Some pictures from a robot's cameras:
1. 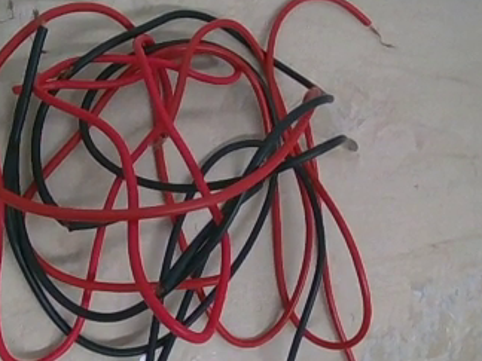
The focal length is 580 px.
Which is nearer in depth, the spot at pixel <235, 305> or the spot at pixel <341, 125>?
spot at pixel <235, 305>

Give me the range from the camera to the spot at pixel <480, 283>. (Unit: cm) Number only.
33.3

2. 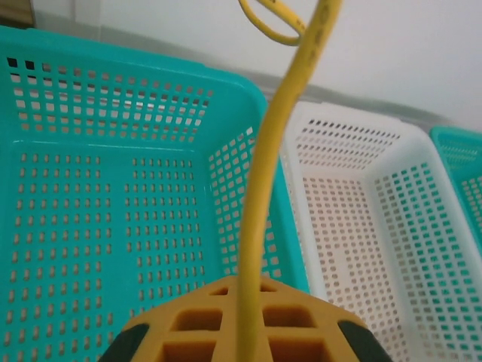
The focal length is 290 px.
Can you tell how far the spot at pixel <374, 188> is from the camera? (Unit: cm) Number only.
46.0

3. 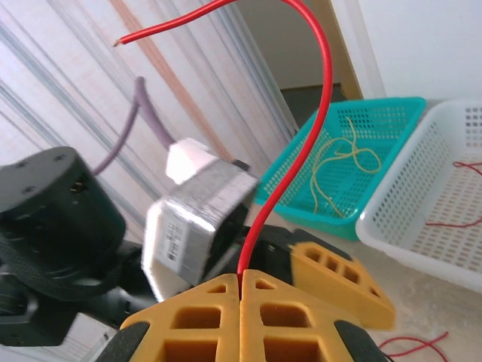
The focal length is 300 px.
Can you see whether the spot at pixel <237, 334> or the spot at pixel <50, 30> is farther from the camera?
spot at pixel <50, 30>

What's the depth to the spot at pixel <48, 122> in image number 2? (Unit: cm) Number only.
26.9

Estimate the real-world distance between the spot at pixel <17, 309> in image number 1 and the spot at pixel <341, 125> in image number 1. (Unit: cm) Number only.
17.3

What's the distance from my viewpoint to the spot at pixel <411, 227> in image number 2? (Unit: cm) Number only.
41.4

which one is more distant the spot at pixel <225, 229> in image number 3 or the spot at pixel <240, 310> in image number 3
spot at pixel <225, 229> in image number 3

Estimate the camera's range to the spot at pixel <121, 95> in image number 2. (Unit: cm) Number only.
26.8

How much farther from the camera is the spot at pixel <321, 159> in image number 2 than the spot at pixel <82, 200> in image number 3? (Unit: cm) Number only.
25.4

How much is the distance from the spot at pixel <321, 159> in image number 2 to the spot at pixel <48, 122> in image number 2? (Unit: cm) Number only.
32.6

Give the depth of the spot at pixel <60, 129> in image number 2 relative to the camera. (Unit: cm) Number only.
27.7

